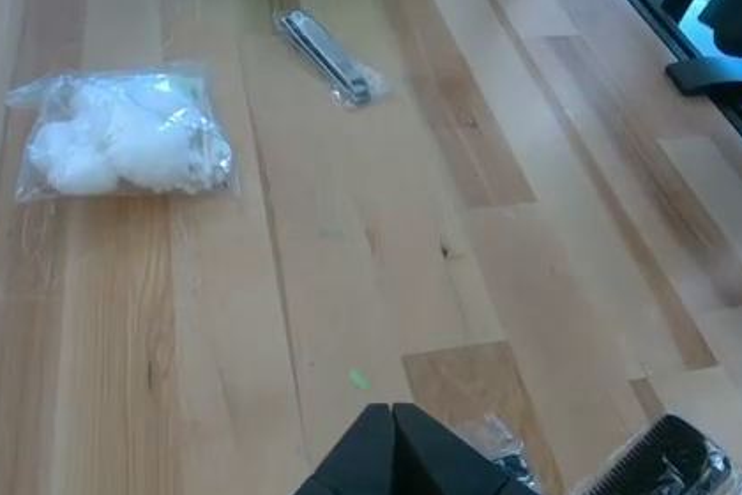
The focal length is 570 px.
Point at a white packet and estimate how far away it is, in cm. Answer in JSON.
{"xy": [122, 142], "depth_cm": 24.4}
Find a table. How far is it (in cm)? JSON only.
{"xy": [186, 349], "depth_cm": 22.6}
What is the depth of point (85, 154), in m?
0.240
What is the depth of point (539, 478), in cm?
20.8
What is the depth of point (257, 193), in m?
0.273
